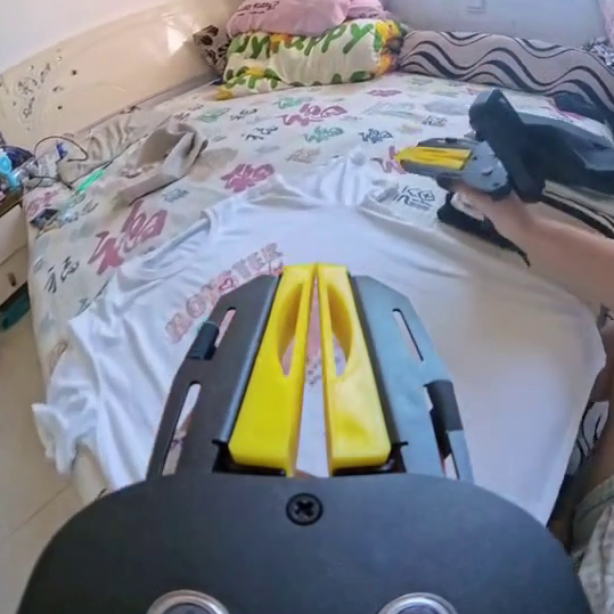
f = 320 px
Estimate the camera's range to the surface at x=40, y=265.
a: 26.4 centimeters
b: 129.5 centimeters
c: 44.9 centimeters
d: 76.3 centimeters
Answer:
d
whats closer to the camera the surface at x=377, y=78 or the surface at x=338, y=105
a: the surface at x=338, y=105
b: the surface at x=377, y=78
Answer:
a
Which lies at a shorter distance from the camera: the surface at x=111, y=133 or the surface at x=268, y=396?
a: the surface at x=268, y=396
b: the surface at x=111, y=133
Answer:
a
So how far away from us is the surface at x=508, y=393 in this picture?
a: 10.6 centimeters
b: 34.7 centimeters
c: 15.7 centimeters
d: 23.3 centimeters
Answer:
b
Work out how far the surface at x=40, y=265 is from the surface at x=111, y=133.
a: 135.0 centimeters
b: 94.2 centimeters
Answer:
b
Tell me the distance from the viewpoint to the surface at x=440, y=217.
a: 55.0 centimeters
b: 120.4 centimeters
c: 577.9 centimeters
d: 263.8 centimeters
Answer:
a
